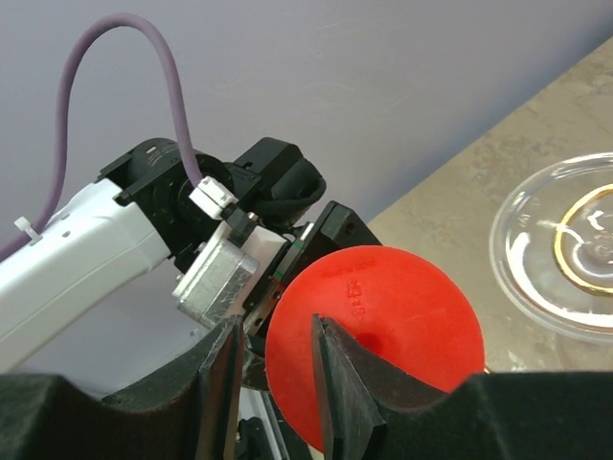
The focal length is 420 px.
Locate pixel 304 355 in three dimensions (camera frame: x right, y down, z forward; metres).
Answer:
(-0.001, 0.044, 0.145)

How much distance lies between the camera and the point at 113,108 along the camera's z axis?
1.433ft

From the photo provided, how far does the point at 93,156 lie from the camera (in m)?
0.459

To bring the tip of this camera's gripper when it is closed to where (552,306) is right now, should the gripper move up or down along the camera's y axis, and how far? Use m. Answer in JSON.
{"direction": "down", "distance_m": 0.054}

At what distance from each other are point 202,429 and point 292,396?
0.232 ft

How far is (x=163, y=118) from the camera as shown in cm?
46.3

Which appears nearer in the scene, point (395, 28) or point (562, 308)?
point (562, 308)

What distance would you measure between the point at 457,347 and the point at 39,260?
0.739 ft

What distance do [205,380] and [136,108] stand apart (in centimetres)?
43.4

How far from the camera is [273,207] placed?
12.43 inches

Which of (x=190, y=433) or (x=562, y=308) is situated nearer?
(x=190, y=433)

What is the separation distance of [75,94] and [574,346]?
571 millimetres

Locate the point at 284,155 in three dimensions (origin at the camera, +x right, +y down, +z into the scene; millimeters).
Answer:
(-18, -58, 325)

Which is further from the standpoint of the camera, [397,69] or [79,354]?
[79,354]

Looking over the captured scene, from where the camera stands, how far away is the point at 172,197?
0.263m

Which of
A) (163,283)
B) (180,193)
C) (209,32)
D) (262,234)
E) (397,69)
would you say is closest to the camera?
(262,234)

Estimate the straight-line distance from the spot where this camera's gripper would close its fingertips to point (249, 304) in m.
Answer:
0.099

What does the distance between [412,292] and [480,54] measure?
0.522 metres

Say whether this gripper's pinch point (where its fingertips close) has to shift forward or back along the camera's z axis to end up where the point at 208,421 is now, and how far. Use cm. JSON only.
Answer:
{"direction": "back", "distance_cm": 6.5}

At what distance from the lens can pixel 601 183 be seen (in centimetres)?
49.5

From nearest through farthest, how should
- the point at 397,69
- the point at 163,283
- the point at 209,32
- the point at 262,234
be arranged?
the point at 262,234, the point at 209,32, the point at 397,69, the point at 163,283

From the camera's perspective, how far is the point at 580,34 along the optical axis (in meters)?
0.593

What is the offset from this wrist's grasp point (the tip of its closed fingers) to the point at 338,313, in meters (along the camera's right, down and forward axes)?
(0.021, 0.001, -0.002)

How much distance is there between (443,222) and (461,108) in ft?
0.548

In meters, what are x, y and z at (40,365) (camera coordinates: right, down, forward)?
(-0.424, 0.216, 0.631)

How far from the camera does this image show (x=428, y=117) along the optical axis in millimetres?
593

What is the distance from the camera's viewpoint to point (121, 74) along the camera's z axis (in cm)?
42.0
